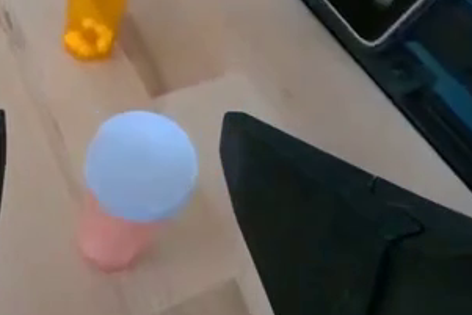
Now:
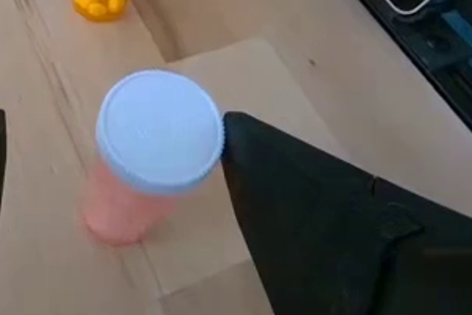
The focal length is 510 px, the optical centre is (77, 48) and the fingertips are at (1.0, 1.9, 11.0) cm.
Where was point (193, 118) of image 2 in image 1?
[174, 150]
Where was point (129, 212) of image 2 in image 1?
[119, 240]
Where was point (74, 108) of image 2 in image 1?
[67, 143]
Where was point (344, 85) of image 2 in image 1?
[317, 113]
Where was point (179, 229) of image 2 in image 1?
[165, 253]
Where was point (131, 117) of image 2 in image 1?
[118, 148]
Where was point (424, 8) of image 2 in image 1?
[386, 39]
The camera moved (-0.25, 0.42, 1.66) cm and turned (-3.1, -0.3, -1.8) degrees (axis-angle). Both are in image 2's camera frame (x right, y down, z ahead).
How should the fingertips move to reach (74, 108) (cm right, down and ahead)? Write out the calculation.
Match in image 1: (67, 143)
Lens distortion: small
Corrected for the turn = (67, 143) rotated by (3.1, 0.3, 1.8) degrees = (67, 114)
Parallax in x = 67 - 74 = -7 px, too small to triangulate
Estimated depth ≈ 17.5 cm
Right of the camera = (x - centre x) · depth / focal length = (74 - 77) · 17.5 / 510 = -0.1 cm
Down from the camera = (y - centre y) · depth / focal length = (108 - 48) · 17.5 / 510 = 2.1 cm
Offset = (right, down, depth) - fingertips = (-0.1, 2.1, 17.5) - (1.0, 1.9, 11.0) = (-1.1, 0.2, 6.5) cm
Is that point where the fingertips would close? no
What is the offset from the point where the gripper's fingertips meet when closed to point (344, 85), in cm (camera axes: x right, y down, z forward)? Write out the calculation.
Match in image 1: (317, 113)
Lens distortion: small
Corrected for the turn = (317, 113) rotated by (3.1, 0.3, 1.8) degrees = (317, 93)
Parallax in x = 317 - 344 = -27 px
Pixels from centre = 317 - 77 = 240 px
Depth = (focal length · move right - pixels from centre · move ahead) / parallax = (510 · (-0.25) - 240 · 1.66) / (-27) = (-127.5 - 398.4) / (-27) = -525.9 / (-27) = 19.5 cm
Right of the camera = (x - centre x) · depth / focal length = (344 - 77) · 19.5 / 510 = 10.2 cm
Down from the camera = (y - centre y) · depth / focal length = (85 - 48) · 19.5 / 510 = 1.4 cm
Offset = (right, down, depth) - fingertips = (10.2, 1.4, 19.5) - (1.0, 1.9, 11.0) = (9.2, -0.5, 8.5) cm
Is that point where the fingertips would close? no
